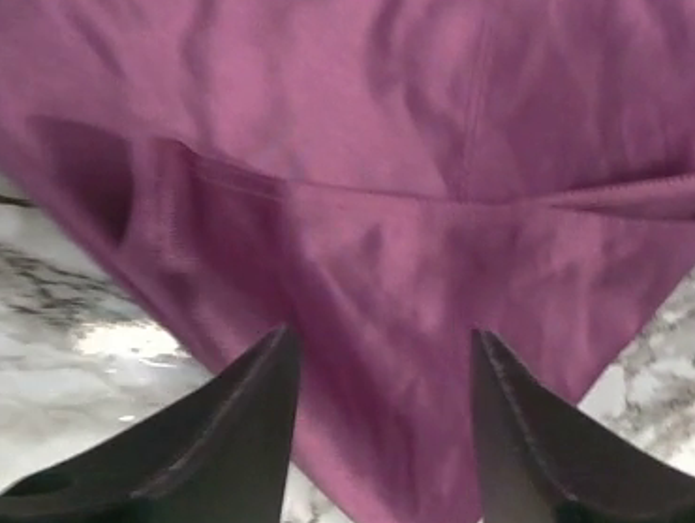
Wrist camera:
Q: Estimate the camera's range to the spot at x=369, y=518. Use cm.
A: 25.9cm
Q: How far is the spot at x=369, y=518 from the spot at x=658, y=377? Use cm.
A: 17.6cm
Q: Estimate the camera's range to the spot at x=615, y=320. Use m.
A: 0.315m
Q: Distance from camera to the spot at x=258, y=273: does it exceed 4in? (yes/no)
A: yes
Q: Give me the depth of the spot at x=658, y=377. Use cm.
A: 35.2cm
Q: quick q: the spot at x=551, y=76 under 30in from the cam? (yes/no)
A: yes
